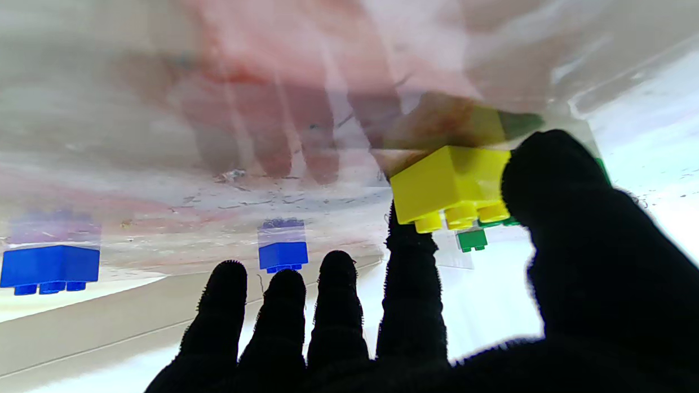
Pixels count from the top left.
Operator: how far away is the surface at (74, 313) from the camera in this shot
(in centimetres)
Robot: 36.9 cm
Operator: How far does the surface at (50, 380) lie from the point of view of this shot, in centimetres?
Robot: 33.6 cm
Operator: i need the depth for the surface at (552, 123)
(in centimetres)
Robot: 9.7 cm
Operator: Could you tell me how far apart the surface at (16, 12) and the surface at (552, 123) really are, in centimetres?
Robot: 12.2 cm
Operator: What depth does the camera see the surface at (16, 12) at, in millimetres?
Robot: 38 mm
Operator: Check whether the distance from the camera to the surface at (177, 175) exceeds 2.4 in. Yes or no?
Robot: yes
